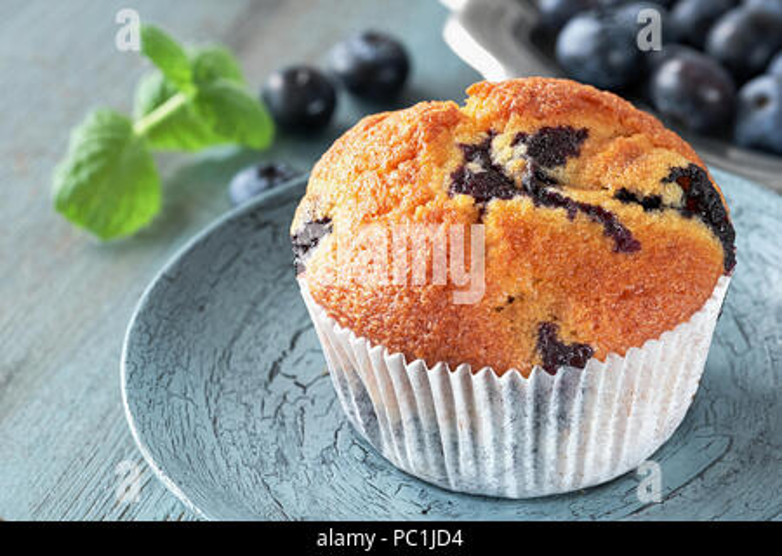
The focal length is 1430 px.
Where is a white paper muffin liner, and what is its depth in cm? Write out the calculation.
Pixel: (518, 409)
Edges: (348, 412), (689, 405)
Span in pixels = sqrt((689 - 348)^2 + (412 - 405)^2) = 341 px
True span: about 5.1 cm
Depth = focal length * true span / span in pixels = 1430 * 5.1 / 341 = 21.4 cm
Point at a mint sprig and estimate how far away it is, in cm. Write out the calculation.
Pixel: (160, 124)
Edges: (65, 216), (237, 63)
Span in pixels = sqrt((237 - 65)^2 + (216 - 63)^2) = 230 px
True span: about 4.9 cm
Depth = focal length * true span / span in pixels = 1430 * 4.9 / 230 = 30.5 cm
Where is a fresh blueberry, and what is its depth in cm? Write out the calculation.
Pixel: (694, 92)
Edges: (657, 68), (732, 117)
Span in pixels = sqrt((732 - 657)^2 + (117 - 68)^2) = 90 px
True span: about 1.9 cm
Depth = focal length * true span / span in pixels = 1430 * 1.9 / 90 = 30.2 cm
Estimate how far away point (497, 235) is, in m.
0.21
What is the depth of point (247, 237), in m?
0.26
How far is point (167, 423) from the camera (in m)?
0.23
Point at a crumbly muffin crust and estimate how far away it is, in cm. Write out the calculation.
Pixel: (541, 218)
Edges: (294, 225), (732, 228)
Span in pixels = sqrt((732 - 294)^2 + (228 - 225)^2) = 438 px
True span: about 6.5 cm
Depth = focal length * true span / span in pixels = 1430 * 6.5 / 438 = 21.2 cm
